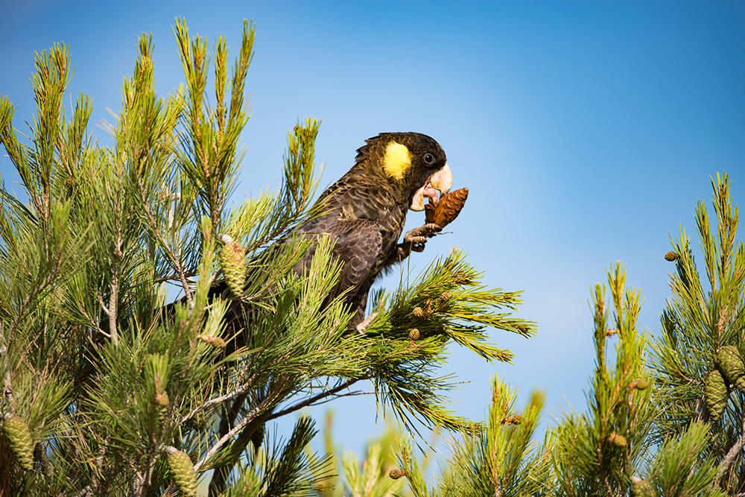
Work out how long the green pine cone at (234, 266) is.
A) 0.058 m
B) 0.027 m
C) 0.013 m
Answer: A
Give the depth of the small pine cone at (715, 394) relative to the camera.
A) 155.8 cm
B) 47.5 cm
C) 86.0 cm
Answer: C
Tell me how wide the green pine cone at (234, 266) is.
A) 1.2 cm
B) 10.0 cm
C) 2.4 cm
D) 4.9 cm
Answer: C
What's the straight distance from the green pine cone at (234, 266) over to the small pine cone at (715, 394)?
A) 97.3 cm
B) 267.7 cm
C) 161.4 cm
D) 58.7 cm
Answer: D
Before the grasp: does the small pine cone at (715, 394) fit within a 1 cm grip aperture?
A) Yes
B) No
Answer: B
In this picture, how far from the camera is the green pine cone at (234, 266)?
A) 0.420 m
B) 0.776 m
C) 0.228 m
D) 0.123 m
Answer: B
